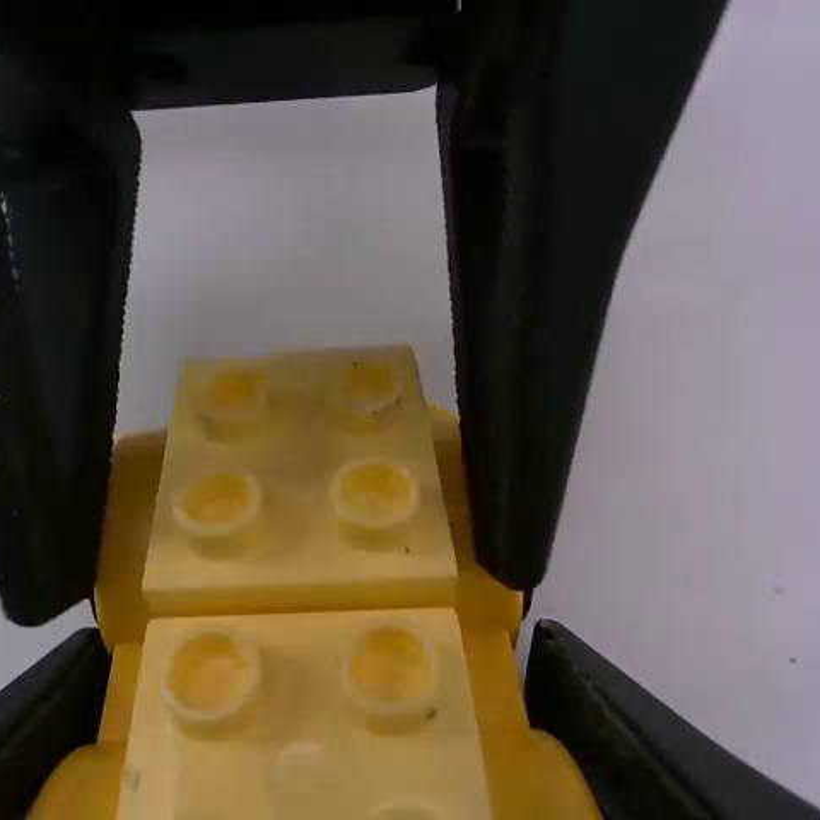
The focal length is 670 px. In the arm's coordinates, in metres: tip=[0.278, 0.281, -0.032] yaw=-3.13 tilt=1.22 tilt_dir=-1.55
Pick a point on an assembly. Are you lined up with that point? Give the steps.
Assembly: at (298, 496)
Spot straight below the gripper: (317, 663)
Offset right in the picture: about 0.000 m
Offset up in the picture: about 0.002 m
Picture right, in the arm's axes = (cos(yaw), sin(yaw)) = (cos(-3.13), sin(-3.13)) = (-1.000, -0.012)
Picture up, in the arm's axes = (-sin(yaw), cos(yaw)) = (0.012, -1.000)
Move = offset right * picture right + offset up * picture up = 0.000 * (-1.000, -0.012) + 0.002 * (0.012, -1.000) = (0.000, -0.002) m
New position = tip + move = (0.278, 0.281) + (0.000, -0.002) = (0.278, 0.279) m
Distance to move = sqrt(0.000^2 + (-0.002)^2) = 0.002 m
Lined up (within 0.02 m)? 0.002 < 0.02, so yes
